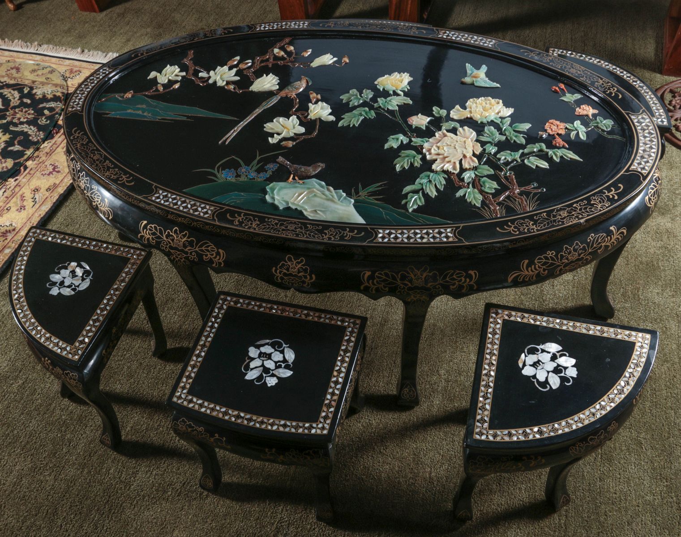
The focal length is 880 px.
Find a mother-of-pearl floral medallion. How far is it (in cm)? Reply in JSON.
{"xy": [547, 365], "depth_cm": 169.8}
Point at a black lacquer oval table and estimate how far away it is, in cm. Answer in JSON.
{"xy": [370, 159], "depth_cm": 183.8}
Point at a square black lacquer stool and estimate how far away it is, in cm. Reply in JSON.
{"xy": [270, 386], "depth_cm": 169.1}
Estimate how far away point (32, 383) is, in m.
2.126
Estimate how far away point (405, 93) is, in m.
1.997
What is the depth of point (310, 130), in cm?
191.5
